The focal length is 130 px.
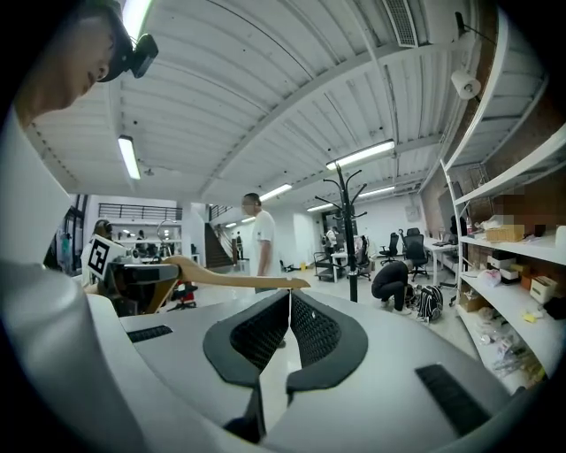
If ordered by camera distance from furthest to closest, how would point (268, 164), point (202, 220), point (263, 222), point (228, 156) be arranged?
point (202, 220)
point (268, 164)
point (228, 156)
point (263, 222)

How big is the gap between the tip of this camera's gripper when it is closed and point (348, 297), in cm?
281.9

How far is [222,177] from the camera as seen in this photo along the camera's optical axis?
261.9cm

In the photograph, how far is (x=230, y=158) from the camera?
2131 millimetres

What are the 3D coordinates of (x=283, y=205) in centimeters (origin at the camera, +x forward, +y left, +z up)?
(531.3, 16.7, 78.5)

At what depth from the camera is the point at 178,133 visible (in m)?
1.425

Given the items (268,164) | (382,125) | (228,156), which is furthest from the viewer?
(268,164)

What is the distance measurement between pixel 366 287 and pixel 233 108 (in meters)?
3.962

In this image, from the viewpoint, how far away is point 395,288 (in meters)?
1.388

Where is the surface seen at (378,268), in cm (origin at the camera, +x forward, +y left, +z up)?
(381.1, -299.6, -143.8)

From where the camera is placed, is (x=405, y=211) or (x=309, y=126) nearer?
(x=309, y=126)

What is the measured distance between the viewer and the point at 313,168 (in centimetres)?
304.8

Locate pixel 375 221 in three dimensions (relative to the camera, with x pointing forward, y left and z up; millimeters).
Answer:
(5040, -3707, 150)

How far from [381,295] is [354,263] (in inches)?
54.20

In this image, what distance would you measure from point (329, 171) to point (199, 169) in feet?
9.936

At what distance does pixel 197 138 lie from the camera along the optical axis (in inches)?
65.15

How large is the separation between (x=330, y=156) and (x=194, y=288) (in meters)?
3.761

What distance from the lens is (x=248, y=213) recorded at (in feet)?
4.703

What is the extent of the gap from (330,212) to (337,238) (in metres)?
2.437

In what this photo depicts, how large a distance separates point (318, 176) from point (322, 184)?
84.1cm

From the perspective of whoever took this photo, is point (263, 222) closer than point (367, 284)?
Yes

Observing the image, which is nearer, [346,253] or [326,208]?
[346,253]

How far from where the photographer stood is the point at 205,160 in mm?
2260

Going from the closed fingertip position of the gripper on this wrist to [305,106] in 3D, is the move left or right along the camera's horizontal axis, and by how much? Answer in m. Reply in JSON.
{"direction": "right", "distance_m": 0.238}

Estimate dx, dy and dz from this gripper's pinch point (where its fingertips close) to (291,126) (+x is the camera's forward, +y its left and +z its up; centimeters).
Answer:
(160.3, -6.3, 152.3)

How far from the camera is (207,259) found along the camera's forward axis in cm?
519.6

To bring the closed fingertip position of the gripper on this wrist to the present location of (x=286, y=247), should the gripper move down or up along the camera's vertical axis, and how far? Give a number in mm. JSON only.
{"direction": "down", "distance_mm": 826}
